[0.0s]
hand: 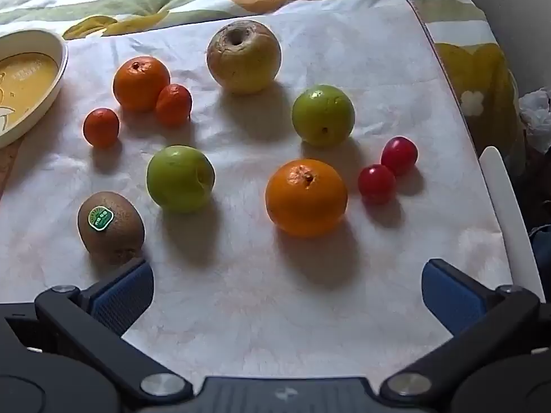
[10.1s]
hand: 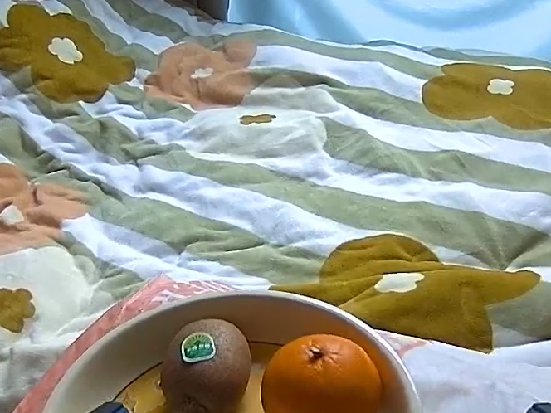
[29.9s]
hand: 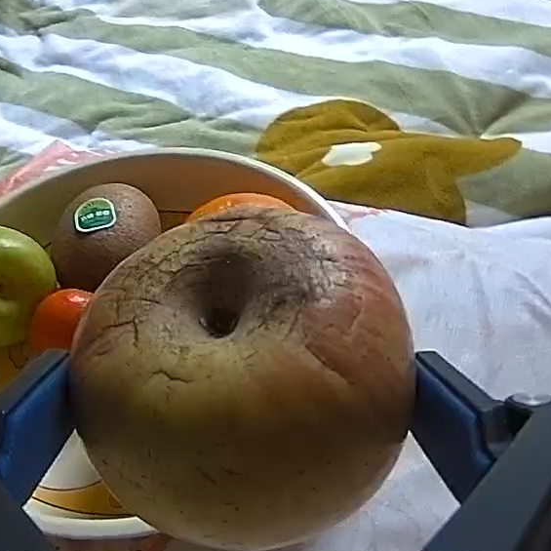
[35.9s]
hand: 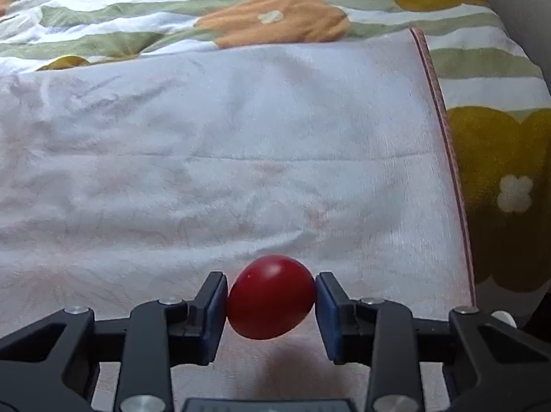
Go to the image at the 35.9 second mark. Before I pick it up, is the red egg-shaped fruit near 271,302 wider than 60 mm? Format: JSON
{"estimate": false}
